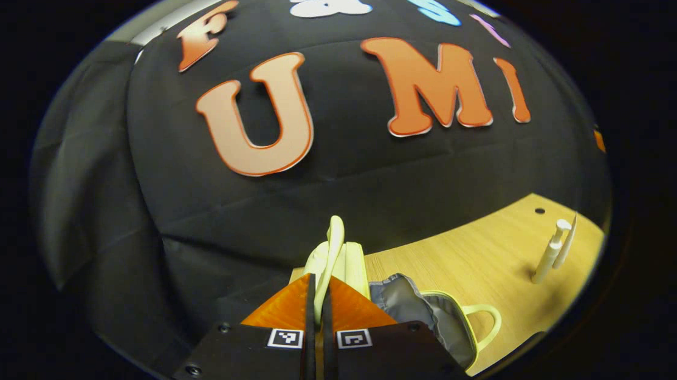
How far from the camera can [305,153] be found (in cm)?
42.9

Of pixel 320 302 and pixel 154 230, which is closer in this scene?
pixel 320 302

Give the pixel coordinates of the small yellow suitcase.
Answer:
(453, 323)

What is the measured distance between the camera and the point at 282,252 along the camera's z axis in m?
0.536

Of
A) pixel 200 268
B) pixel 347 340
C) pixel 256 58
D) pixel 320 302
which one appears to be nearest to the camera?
pixel 347 340

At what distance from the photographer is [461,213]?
0.558 metres

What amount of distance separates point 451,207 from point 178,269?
2.998 feet

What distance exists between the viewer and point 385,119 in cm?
42.2

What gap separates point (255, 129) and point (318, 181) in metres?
0.208

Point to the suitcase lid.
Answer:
[349, 263]

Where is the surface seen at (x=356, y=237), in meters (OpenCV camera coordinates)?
(0.054, 0.153, 0.543)

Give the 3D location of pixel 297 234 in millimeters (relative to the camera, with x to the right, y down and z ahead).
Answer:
(-113, 141, 519)

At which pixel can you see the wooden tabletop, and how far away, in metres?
(465, 260), 0.444 metres

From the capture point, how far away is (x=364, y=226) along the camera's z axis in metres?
0.532

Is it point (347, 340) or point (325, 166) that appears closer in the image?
point (347, 340)

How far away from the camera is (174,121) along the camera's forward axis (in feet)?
1.164

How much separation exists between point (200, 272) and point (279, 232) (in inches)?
12.88

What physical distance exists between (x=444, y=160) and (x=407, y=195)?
0.156 metres

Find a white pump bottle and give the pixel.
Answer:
(550, 257)

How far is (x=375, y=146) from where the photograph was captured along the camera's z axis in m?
0.447

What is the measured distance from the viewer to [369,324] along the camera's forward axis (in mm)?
74
